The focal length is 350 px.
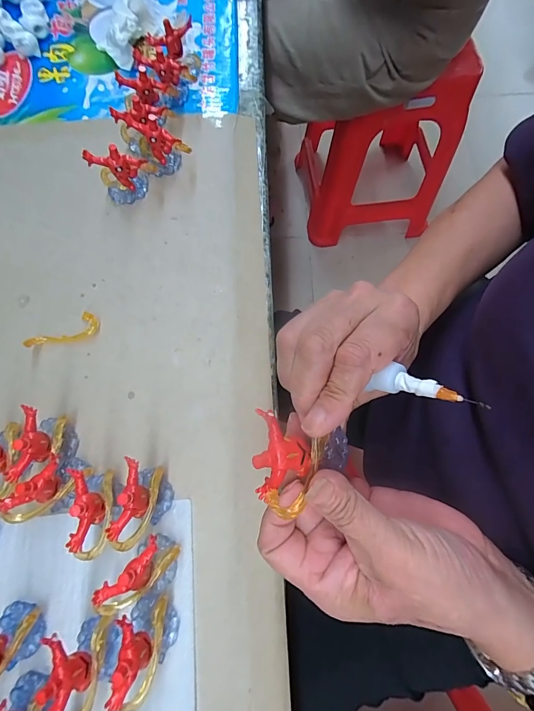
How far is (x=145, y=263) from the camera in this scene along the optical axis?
31.9cm

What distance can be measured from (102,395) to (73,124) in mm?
295

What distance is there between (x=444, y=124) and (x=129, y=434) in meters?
0.97

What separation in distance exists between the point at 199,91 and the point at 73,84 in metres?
0.14

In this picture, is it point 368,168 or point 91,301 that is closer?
point 91,301

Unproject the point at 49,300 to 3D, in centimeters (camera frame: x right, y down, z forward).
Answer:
(-19.4, -4.9, 31.1)

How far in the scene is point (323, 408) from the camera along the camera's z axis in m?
0.18

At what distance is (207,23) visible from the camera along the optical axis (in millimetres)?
410

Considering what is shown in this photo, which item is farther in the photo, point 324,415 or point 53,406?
point 53,406

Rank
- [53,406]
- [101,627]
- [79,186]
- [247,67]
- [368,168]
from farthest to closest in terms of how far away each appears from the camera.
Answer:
[368,168], [247,67], [79,186], [53,406], [101,627]

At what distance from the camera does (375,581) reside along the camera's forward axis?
6.62 inches

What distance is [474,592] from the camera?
15.9 cm

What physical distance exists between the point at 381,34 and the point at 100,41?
0.48 metres

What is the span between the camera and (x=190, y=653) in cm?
23.4

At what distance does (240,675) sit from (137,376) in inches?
8.88

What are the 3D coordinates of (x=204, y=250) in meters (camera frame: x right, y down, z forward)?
(-0.058, -0.097, 0.325)

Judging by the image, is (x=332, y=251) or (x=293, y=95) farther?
(x=332, y=251)

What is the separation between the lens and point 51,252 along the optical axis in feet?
1.08

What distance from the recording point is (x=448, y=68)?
72.1 centimetres

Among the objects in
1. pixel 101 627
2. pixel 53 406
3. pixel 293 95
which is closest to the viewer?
pixel 101 627

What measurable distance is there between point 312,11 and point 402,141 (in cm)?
75.3

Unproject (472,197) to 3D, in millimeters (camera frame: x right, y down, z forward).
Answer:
(186, -143, 316)

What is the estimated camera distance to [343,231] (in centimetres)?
114.2
